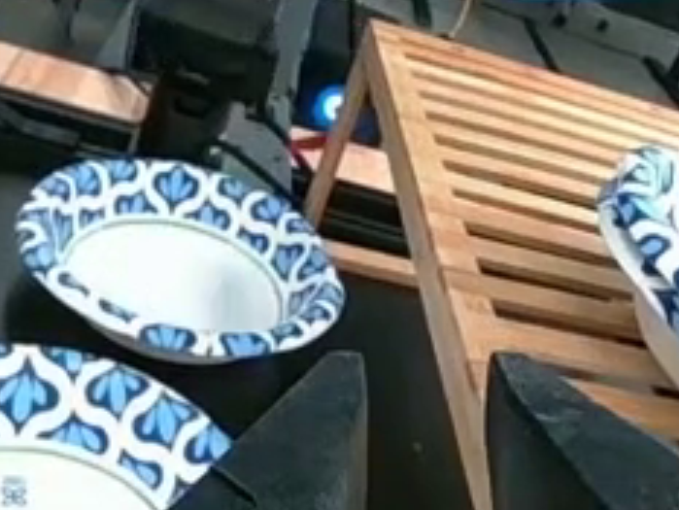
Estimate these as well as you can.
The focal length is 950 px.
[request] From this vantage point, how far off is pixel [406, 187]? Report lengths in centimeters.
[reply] Pixel [406, 187] sits about 41.3 centimeters away.
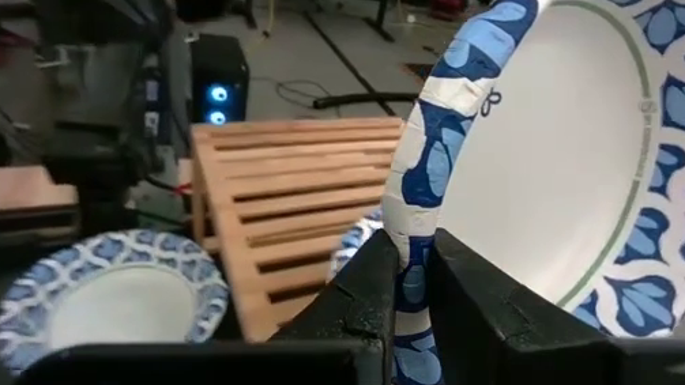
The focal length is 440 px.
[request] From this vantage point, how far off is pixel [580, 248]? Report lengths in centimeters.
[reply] Pixel [580, 248] sits about 18.8 centimeters away.
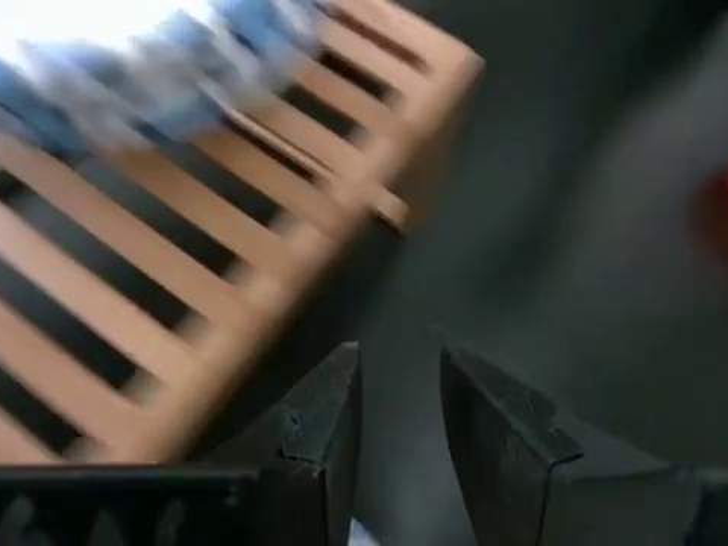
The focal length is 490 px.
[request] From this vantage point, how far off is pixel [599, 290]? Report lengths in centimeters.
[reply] Pixel [599, 290] sits about 39.2 centimeters away.
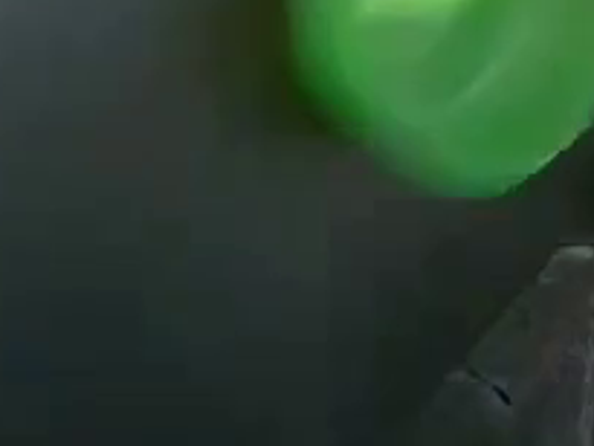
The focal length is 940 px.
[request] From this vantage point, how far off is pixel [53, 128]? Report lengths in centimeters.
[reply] Pixel [53, 128] sits about 26.1 centimeters away.
